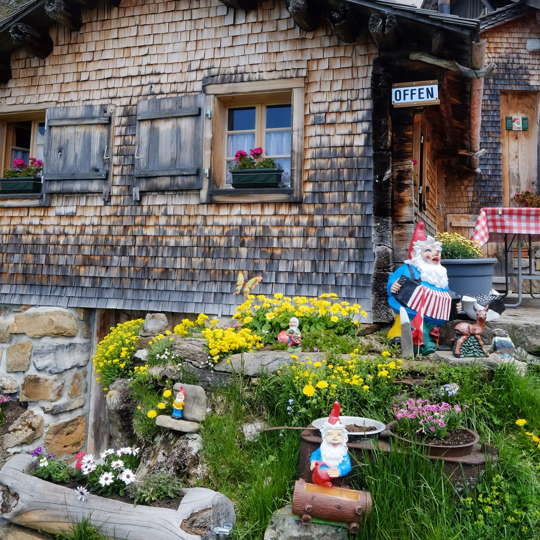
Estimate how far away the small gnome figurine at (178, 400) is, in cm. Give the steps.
Edges: (181, 385), (174, 419)
Physical size ≈ 27.2 cm
Size in the image = sqrt((181 - 174)^2 + (419 - 385)^2) = 35 px
Focal length ≈ 560 px
Distance = focal length * physical size / size in the image = 560 * 27.2 / 35 = 435.2 cm
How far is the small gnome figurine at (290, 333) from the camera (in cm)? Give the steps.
Edges: (293, 317), (293, 346)
Physical size ≈ 26.1 cm
Size in the image = 346 - 317 = 29 px
Distance = focal length * physical size / size in the image = 560 * 26.1 / 29 = 504.0 cm
